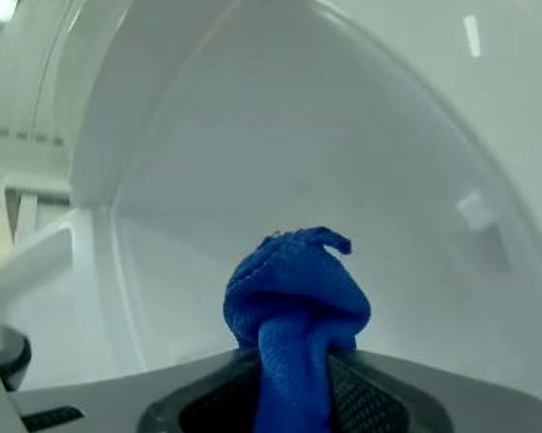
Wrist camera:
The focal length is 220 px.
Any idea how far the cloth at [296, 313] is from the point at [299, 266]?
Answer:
Around 2.2cm
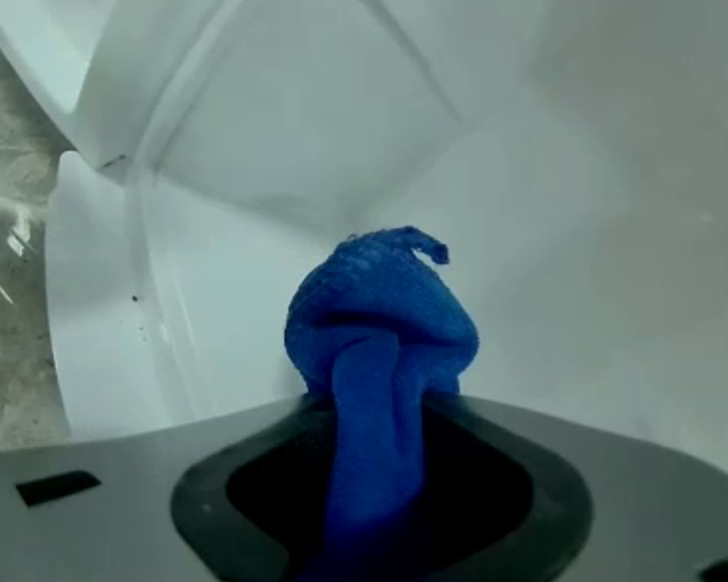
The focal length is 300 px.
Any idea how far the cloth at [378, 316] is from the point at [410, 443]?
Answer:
Around 4.3cm
